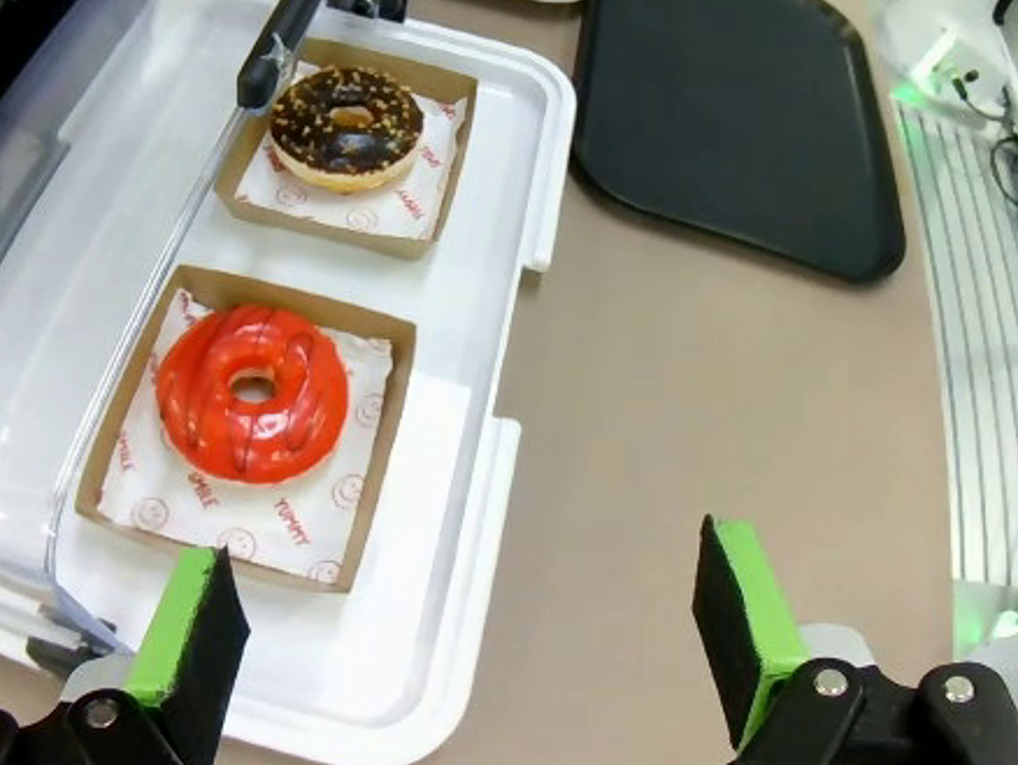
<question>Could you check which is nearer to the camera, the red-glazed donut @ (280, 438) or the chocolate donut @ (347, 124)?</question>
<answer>red-glazed donut</answer>
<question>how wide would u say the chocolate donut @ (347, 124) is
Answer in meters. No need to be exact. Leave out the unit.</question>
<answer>0.09</answer>
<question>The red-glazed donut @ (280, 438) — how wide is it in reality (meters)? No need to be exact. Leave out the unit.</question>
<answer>0.09</answer>
